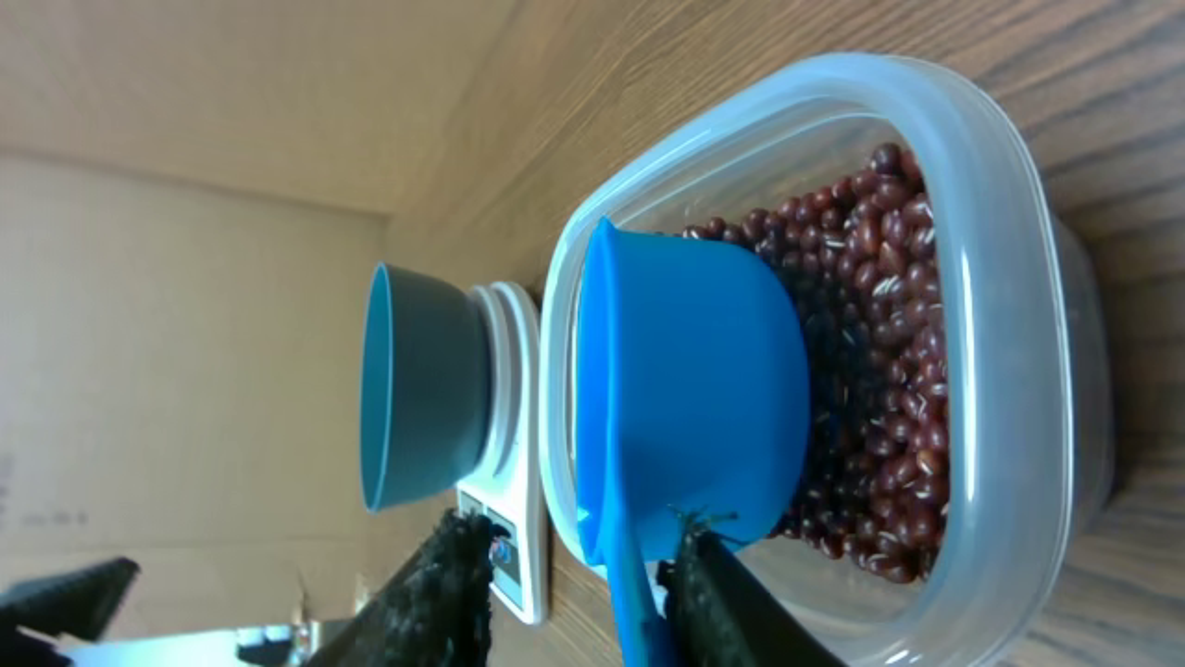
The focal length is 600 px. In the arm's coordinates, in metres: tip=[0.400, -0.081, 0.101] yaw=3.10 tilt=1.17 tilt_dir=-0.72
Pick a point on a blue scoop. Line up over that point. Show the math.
Blue scoop: at (693, 391)
Where the gripper would land: (883, 524)
Error right in the picture ~ 0.002 m
Error up in the picture ~ 0.026 m
Picture right, in the arm's axes = (cos(yaw), sin(yaw)) = (cos(3.10), sin(3.10)) = (-0.999, 0.042)
Picture up, in the arm's axes = (-sin(yaw), cos(yaw)) = (-0.042, -0.999)
Move = error right * picture right + error up * picture up = 0.002 * (-0.999, 0.042) + 0.026 * (-0.042, -0.999) = (-0.003, -0.026) m
Goal = tip + move = (0.400, -0.081) + (-0.003, -0.026) = (0.397, -0.107) m
Distance to move = sqrt((-0.003)**2 + (-0.026)**2) = 0.026 m
Already lined up (within 0.02 m)? 0.026 >= 0.02, so no
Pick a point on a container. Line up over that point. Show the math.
Container: at (787, 138)
Where the gripper would land: (883, 524)
Error right in the picture ~ 0.004 m
Error up in the picture ~ 0.081 m
Picture right, in the arm's axes = (cos(yaw), sin(yaw)) = (cos(3.10), sin(3.10)) = (-0.999, 0.042)
Picture up, in the arm's axes = (-sin(yaw), cos(yaw)) = (-0.042, -0.999)
Move = error right * picture right + error up * picture up = 0.004 * (-0.999, 0.042) + 0.081 * (-0.042, -0.999) = (-0.007, -0.081) m
Goal = tip + move = (0.400, -0.081) + (-0.007, -0.081) = (0.393, -0.162) m
Distance to move = sqrt((-0.007)**2 + (-0.081)**2) = 0.081 m
Already lined up (within 0.02 m)? 0.081 >= 0.02, so no
